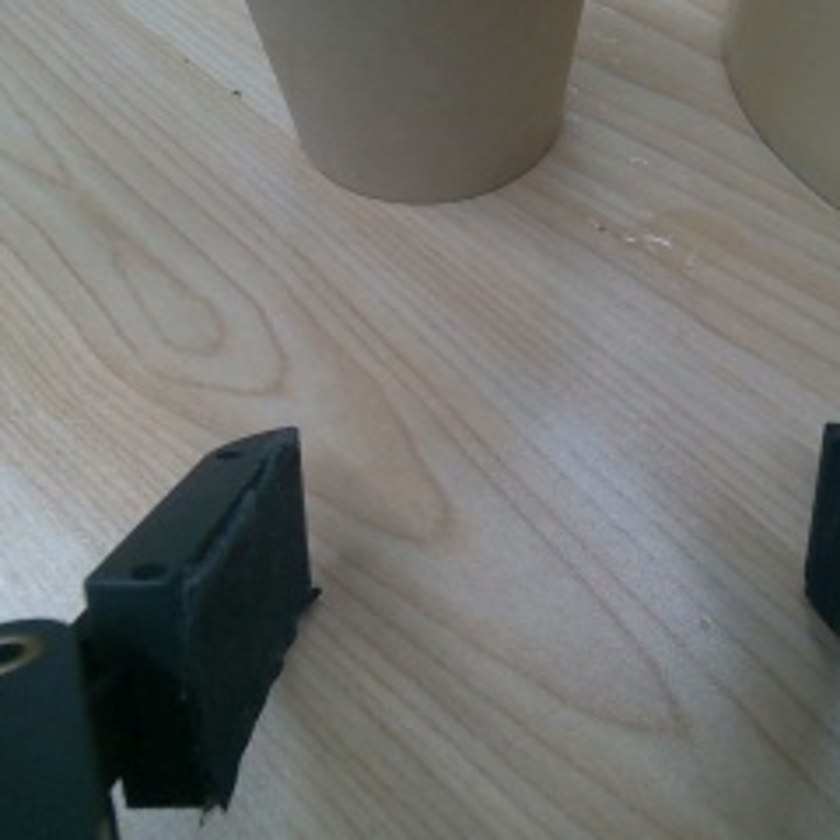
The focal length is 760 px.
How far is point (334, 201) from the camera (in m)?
0.141
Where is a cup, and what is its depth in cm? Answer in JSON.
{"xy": [425, 78], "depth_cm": 11.7}
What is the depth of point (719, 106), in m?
0.155
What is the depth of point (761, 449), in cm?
11.5
